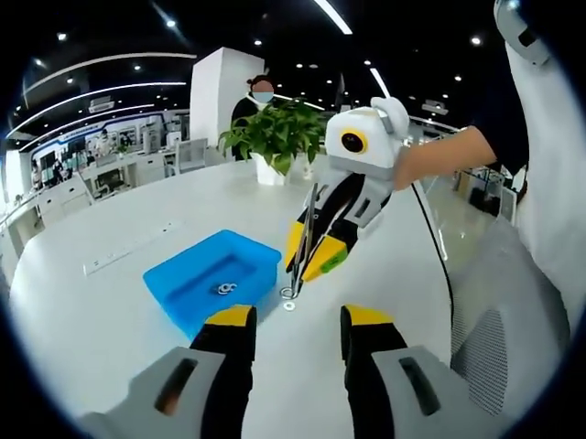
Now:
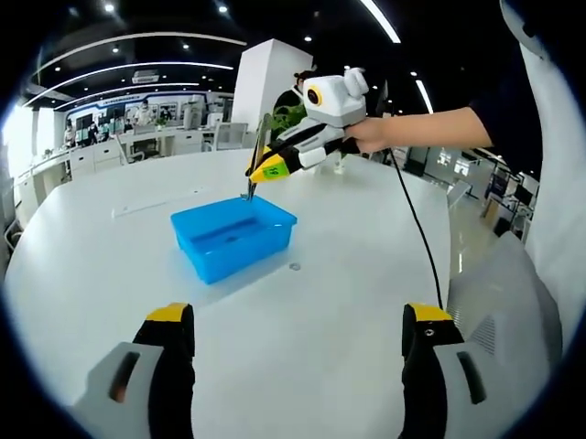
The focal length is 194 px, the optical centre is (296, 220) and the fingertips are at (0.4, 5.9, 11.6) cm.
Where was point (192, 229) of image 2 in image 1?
[168, 285]
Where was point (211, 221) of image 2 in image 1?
[188, 271]
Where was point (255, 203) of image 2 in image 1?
[231, 239]
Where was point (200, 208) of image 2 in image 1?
[173, 259]
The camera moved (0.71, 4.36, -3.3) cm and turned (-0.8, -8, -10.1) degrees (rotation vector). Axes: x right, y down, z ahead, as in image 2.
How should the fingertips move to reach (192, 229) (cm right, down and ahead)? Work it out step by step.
In image 1: (168, 285)
Lens distortion: too large to triangulate
Depth by eye ≈ 28.4 cm
Right of the camera ≈ -17.0 cm
Down from the camera ≈ 1.4 cm
From the fingertips = (right, down, depth) - fingertips = (-17.0, 1.4, 28.4) - (0.4, 5.9, 11.6) = (-17.4, -4.5, 16.8) cm
Between the fingers? no
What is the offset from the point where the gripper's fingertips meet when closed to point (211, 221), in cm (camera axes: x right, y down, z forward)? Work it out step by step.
In image 1: (188, 271)
Lens distortion: too large to triangulate
Depth by eye ≈ 30.9 cm
Right of the camera ≈ -14.5 cm
Down from the camera ≈ 0.2 cm
From the fingertips = (right, down, depth) - fingertips = (-14.5, 0.2, 30.9) - (0.4, 5.9, 11.6) = (-14.9, -5.7, 19.3) cm
Between the fingers? no
